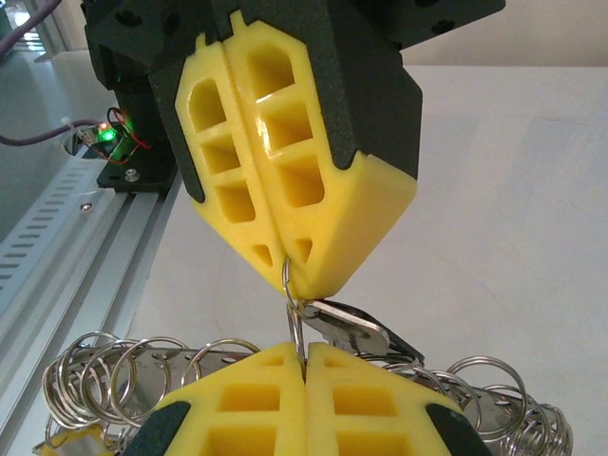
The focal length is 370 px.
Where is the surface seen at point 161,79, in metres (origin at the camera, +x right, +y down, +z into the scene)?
(-0.036, -0.038, 0.094)

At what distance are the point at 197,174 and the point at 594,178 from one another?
43.6 centimetres

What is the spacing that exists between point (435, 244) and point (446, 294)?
0.051 m

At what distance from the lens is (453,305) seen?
0.866 ft

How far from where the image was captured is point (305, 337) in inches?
9.61

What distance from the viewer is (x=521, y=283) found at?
0.279 metres

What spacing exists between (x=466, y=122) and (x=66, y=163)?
467 millimetres

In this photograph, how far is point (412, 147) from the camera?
0.099 m

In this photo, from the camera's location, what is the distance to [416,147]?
0.336 feet

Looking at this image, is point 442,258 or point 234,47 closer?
point 234,47

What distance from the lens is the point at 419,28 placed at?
0.362 feet

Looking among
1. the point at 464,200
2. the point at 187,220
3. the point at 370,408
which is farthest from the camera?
the point at 464,200

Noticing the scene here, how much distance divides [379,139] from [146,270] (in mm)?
251

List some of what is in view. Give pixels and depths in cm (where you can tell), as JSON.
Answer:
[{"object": "small ring", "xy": [296, 328]}, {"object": "yellow tag", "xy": [66, 439]}, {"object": "silvery key", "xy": [356, 332], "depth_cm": 10.0}]

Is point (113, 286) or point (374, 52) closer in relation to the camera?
point (374, 52)

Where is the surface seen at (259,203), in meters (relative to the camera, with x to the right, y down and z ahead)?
(-0.010, -0.006, 0.089)

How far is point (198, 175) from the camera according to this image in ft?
0.320

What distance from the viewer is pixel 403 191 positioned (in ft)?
0.298
